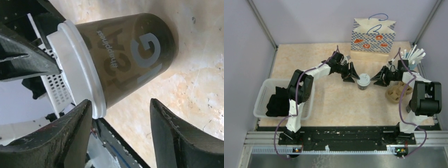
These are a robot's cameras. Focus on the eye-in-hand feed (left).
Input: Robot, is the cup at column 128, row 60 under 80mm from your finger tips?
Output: Yep.
